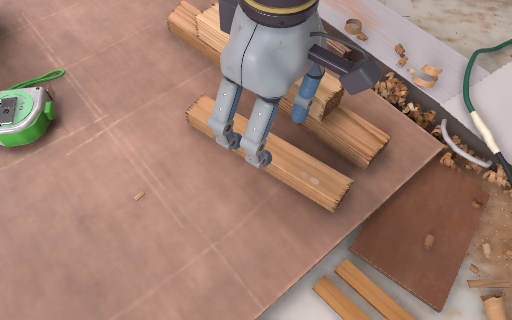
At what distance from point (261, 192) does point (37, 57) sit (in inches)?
15.06

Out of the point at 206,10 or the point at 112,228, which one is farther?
the point at 206,10

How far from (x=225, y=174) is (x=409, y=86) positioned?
0.28 m

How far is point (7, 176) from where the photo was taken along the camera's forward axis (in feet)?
1.45

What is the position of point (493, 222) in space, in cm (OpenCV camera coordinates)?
(27.9, 7.3, 44.7)

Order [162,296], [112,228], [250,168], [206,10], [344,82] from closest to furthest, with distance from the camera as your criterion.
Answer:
[344,82]
[162,296]
[112,228]
[250,168]
[206,10]

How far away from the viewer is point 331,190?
412mm

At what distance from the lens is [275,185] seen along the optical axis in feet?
1.45

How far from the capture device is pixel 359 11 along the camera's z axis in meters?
0.59

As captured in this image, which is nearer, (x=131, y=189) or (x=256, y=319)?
(x=256, y=319)

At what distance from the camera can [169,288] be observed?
379 millimetres

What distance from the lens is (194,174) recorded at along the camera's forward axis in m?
0.45

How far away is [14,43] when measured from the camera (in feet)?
1.83

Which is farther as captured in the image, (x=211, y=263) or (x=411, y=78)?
(x=411, y=78)

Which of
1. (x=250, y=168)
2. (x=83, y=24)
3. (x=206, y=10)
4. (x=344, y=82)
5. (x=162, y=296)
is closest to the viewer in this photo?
(x=344, y=82)

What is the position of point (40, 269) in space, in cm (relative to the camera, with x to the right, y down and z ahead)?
(-21.8, 11.1, 38.5)

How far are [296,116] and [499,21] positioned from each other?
470mm

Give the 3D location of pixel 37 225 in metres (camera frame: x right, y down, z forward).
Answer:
(-0.235, 0.071, 0.410)

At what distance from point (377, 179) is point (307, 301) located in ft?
0.54

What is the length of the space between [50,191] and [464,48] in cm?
62.8

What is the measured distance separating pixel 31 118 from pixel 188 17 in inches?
10.05

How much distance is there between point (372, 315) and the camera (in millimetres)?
389

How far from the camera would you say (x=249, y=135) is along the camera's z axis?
0.33 m
